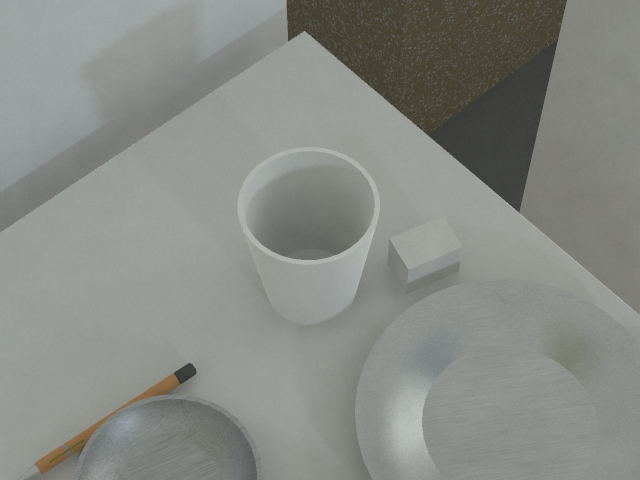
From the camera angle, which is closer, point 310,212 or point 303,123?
point 310,212

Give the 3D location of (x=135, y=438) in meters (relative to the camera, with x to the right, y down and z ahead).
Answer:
(-0.107, 0.115, 0.714)

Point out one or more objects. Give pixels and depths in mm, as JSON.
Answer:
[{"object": "cup", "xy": [309, 225], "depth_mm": 771}]

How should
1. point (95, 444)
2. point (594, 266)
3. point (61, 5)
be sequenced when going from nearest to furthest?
point (95, 444) → point (61, 5) → point (594, 266)

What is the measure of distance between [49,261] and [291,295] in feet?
0.564

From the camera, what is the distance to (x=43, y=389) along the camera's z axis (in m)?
0.740

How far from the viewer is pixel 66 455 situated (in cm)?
71.0

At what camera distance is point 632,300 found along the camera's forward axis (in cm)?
142.9

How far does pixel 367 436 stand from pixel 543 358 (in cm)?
12.3

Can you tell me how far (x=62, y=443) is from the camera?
721mm

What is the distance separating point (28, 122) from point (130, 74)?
0.082 metres

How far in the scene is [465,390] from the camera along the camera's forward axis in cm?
73.2

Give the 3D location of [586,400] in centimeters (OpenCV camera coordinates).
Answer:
(15.8, 9.5, 72.8)

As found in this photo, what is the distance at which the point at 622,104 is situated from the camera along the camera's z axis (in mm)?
1230

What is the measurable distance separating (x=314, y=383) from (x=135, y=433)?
0.110 meters

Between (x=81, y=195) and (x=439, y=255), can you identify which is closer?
(x=439, y=255)

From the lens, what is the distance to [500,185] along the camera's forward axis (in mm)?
1951

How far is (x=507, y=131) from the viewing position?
2010mm
